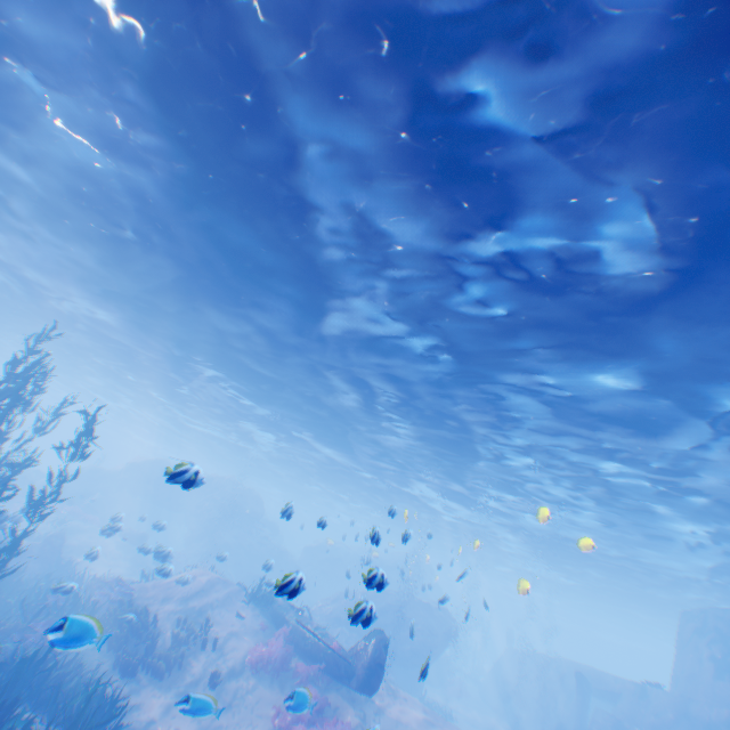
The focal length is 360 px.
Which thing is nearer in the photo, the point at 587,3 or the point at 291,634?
the point at 587,3

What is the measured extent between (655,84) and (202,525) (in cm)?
4014

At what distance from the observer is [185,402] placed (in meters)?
30.3

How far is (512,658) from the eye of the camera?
3431 cm

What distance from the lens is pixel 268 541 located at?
3600 cm

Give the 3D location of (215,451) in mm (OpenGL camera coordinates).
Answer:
(-19096, -10964, -46469)

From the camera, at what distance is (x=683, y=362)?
30.4 ft

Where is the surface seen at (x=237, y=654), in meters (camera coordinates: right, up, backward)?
(-4.78, -10.87, -13.72)

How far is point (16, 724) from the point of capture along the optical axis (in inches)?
279

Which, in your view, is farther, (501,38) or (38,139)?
(38,139)

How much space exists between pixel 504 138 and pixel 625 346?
632 centimetres

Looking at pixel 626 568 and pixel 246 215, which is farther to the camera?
pixel 626 568

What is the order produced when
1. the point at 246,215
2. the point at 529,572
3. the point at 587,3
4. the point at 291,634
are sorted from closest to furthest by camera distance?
the point at 587,3 < the point at 246,215 < the point at 291,634 < the point at 529,572

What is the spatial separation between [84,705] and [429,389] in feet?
41.4

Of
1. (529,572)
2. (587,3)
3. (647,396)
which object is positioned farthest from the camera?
(529,572)

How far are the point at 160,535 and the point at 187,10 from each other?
1862 inches

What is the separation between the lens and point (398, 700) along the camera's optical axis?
42.7 feet

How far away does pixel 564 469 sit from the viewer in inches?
660

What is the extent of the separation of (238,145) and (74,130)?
16.8ft

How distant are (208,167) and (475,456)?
55.7 feet

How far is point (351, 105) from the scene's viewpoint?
22.5 feet

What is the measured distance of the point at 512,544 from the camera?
33438 millimetres

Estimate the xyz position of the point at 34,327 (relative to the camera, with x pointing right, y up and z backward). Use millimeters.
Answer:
(-24427, 2742, -27000)
